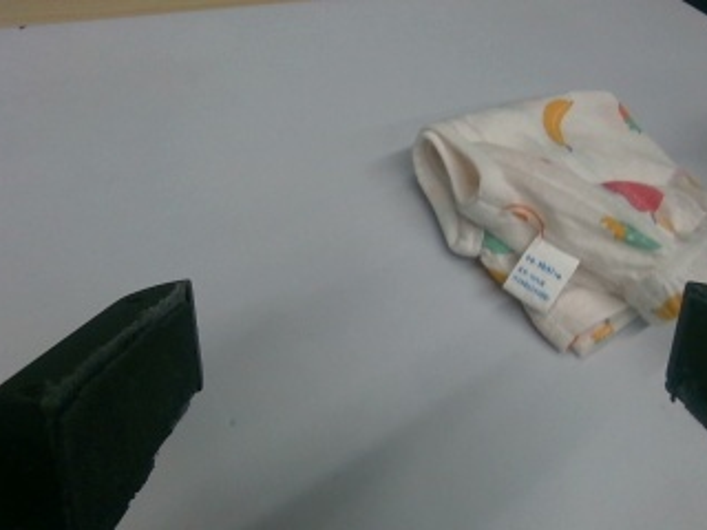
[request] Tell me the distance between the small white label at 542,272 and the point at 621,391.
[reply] 2.2 inches
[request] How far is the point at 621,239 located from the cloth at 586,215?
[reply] 0.7 inches
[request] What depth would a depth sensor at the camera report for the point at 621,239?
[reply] 7.4 inches
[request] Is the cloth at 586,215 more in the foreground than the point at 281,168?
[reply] yes
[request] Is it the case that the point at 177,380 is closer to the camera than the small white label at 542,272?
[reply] yes
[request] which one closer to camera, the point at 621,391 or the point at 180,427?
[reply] the point at 180,427
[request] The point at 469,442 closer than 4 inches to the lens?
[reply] no
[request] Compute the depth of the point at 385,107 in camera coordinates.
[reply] 10.8 inches
